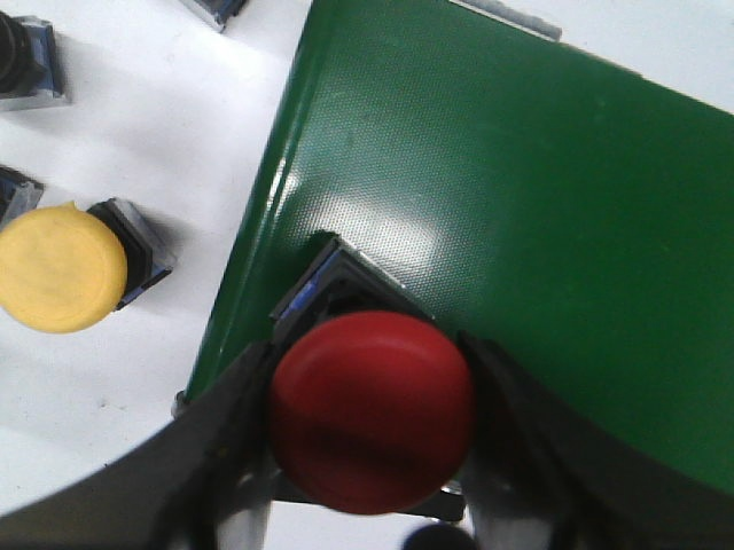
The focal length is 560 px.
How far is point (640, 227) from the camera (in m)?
0.196
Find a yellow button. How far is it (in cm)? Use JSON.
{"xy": [60, 267], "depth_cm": 16.9}
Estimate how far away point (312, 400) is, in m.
0.101
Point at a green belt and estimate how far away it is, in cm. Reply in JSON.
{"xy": [539, 206], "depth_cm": 19.0}
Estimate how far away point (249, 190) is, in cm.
24.4
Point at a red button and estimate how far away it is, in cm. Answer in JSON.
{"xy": [372, 411], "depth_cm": 10.1}
